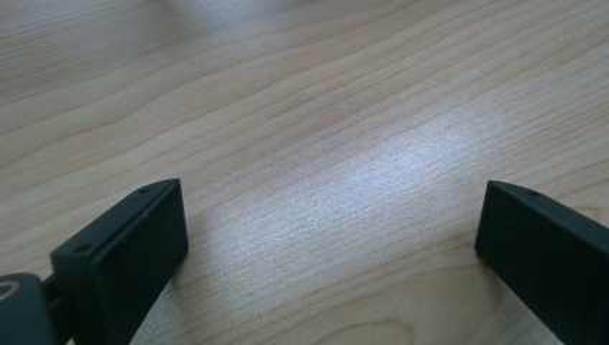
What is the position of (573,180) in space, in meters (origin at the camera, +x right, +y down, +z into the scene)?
(0.096, 0.003, 0.110)

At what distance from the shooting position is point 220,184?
0.109 m

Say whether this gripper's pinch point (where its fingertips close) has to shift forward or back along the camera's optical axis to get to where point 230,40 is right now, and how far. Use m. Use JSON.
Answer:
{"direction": "forward", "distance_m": 0.027}

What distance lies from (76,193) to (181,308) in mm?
56

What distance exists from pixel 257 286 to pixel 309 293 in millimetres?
16

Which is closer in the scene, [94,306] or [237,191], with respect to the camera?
[94,306]

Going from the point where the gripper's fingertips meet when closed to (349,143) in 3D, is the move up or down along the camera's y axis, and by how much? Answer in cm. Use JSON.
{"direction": "up", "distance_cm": 1.9}

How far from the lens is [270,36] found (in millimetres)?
142

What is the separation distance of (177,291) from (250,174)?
44 mm

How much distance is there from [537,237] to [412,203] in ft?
0.136

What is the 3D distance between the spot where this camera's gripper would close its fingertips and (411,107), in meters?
0.049

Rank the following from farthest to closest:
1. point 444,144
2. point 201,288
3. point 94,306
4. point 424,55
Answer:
1. point 424,55
2. point 444,144
3. point 201,288
4. point 94,306

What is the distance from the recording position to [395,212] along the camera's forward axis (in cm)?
10.5

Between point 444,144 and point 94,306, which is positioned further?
point 444,144

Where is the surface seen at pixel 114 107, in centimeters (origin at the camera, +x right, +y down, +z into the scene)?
(-7.6, -2.6, 12.4)

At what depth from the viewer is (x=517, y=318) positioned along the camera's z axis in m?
0.090

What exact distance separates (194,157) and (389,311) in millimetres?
83

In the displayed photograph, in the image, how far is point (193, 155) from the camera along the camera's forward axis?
114mm

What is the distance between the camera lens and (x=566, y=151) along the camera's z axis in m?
0.115

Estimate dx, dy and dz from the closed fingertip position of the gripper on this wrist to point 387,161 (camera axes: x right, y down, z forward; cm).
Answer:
(2.0, -1.1, 0.0)

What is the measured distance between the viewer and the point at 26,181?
0.358 ft

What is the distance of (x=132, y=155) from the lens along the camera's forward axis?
0.114 m

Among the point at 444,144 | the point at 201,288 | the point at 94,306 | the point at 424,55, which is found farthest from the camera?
the point at 424,55

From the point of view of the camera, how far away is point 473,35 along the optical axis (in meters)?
0.143

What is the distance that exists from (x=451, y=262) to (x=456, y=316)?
0.016m

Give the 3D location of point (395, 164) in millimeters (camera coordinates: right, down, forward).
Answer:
(33, -3, 113)
